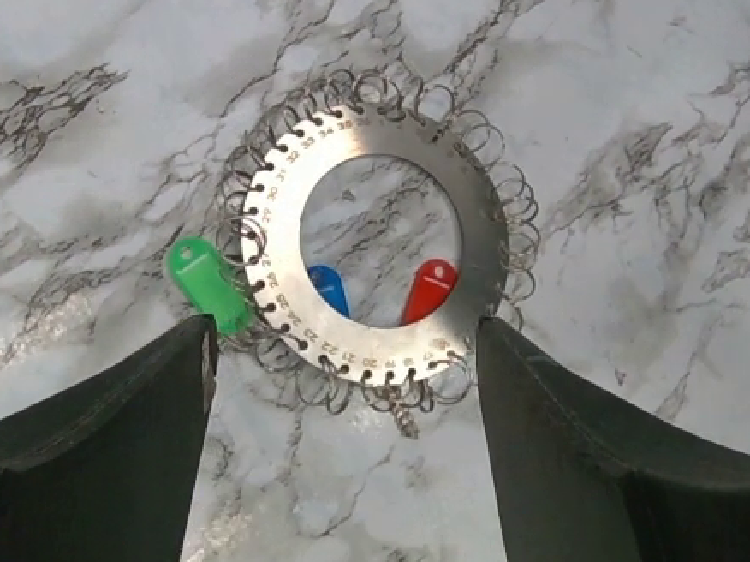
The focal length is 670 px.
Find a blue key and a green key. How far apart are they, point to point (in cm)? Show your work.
Blue key: at (327, 281), depth ≈ 32.1 cm
Green key: at (194, 266), depth ≈ 30.4 cm
Difference in the image plane ≈ 6.0 cm
Depth difference = 32.1 - 30.4 = 1.7 cm
Total distance = sqrt(difference in the image plane^2 + depth difference^2) = sqrt(6.0^2 + 1.7^2) = 6.2 cm
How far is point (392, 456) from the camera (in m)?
0.328
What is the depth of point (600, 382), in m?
0.370
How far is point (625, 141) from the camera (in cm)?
39.1
